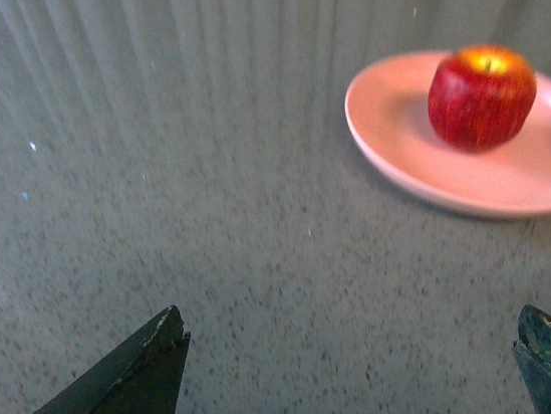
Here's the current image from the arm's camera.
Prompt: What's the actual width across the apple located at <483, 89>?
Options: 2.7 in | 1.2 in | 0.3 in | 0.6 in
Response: 2.7 in

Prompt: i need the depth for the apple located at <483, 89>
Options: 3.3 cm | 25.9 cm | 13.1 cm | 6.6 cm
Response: 25.9 cm

